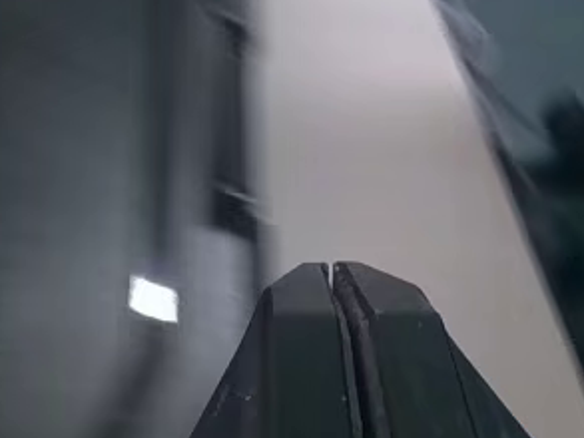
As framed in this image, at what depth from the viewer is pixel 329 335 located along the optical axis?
0.073 metres

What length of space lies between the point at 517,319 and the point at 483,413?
0.536 feet

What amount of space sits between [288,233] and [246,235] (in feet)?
0.039

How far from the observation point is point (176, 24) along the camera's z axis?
215mm

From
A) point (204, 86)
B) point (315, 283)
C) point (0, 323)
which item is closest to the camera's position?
point (315, 283)

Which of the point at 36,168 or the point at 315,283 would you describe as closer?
the point at 315,283

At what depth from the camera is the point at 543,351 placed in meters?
0.223

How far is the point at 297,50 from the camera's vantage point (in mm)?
235

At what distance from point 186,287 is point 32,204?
0.126 feet

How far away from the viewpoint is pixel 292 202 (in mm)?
203

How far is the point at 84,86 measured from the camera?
191 millimetres

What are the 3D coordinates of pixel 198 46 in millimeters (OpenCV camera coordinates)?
(-26, -47, 215)

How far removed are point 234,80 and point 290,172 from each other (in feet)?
0.101

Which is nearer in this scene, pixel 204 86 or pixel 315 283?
pixel 315 283

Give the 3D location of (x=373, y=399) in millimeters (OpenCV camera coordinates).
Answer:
(7, 15, 67)

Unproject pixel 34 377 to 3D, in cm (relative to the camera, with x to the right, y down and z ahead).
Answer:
(-5.0, 3.1, 15.1)

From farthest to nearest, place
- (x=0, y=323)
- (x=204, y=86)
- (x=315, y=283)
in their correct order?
1. (x=204, y=86)
2. (x=0, y=323)
3. (x=315, y=283)

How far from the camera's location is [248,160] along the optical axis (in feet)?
0.668

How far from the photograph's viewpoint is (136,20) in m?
0.209

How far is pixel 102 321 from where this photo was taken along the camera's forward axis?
6.45 inches

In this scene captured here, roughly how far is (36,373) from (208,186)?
6.4cm
